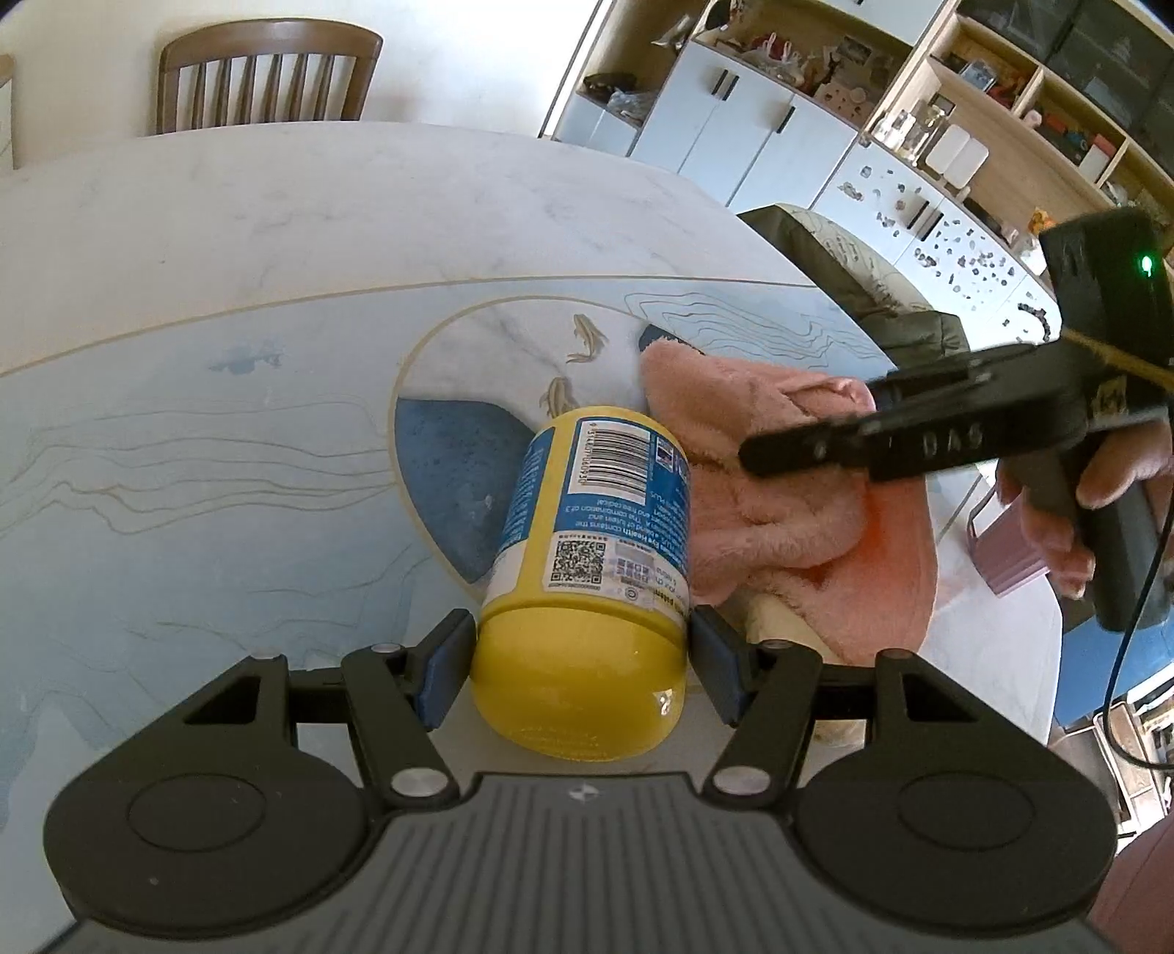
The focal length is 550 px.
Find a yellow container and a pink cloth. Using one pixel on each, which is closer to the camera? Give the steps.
Yellow container: at (580, 643), depth ≈ 12.4 cm
Pink cloth: at (841, 544), depth ≈ 18.3 cm
Depths: 12.4 < 18.3
Closer: yellow container
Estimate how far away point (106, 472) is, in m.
0.156
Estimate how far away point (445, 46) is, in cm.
89.9
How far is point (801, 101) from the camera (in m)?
1.683
